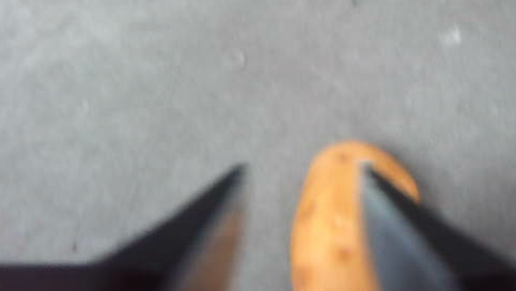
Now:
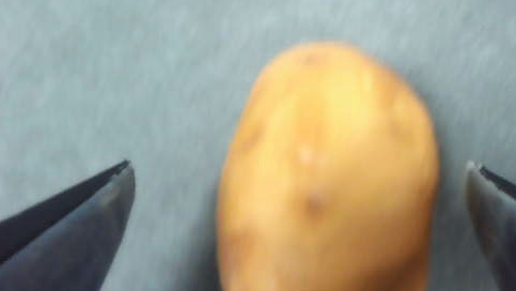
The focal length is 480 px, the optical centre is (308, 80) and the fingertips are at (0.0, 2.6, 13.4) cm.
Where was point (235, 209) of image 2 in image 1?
[300, 252]
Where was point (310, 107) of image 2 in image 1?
[342, 192]
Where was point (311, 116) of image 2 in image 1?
[342, 197]
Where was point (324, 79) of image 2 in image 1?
[350, 172]
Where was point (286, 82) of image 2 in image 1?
[328, 173]
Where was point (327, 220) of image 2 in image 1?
[351, 260]
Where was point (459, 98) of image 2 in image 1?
[452, 169]
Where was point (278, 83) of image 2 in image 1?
[323, 173]
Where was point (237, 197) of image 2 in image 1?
[301, 245]
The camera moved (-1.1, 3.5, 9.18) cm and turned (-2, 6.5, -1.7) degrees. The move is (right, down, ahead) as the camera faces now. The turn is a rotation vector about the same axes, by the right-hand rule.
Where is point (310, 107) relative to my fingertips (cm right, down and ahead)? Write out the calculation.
In image 1: (342, 192)
Lens distortion: small
Corrected for the turn = (342, 192) rotated by (2, -6.5, 1.7) degrees = (284, 174)
Disparity in y = 174 − 107 = 67 px
Pixels from centre = 174 − 80 = 94 px
Depth = (focal length × move down − pixels from centre × move ahead) / disparity = (480 × 3.5 − 94 × 9.18) / 67 = (1680 − 862.92) / 67 = 817.08 / 67 = 12.2 cm
Right of the camera = (x − centre x) × depth / focal length = (310 − 308) × 12.2 / 480 = 0.1 cm
Down from the camera = (y − centre y) × depth / focal length = (107 − 80) × 12.2 / 480 = 0.7 cm
Offset = (right, down, depth) − fingertips = (0.1, 0.7, 12.2) − (0.0, 2.6, 13.4) = (0.1, -1.9, -1.2) cm
Would closing now pinch that exact spot? no
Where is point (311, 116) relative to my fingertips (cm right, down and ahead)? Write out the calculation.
In image 1: (342, 197)
Lens distortion: small
Corrected for the turn = (342, 197) rotated by (2, -6.5, 1.7) degrees = (284, 179)
Disparity in y = 179 − 116 = 63 px
Pixels from centre = 179 − 80 = 99 px
Depth = (focal length × move down − pixels from centre × move ahead) / disparity = (480 × 3.5 − 99 × 9.18) / 63 = (1680 − 908.82) / 63 = 771.18 / 63 = 12.2 cm
Right of the camera = (x − centre x) × depth / focal length = (311 − 308) × 12.2 / 480 = 0.1 cm
Down from the camera = (y − centre y) × depth / focal length = (116 − 80) × 12.2 / 480 = 0.9 cm
Offset = (right, down, depth) − fingertips = (0.1, 0.9, 12.2) − (0.0, 2.6, 13.4) = (0.1, -1.7, -1.2) cm
Would closing now pinch that exact spot? no
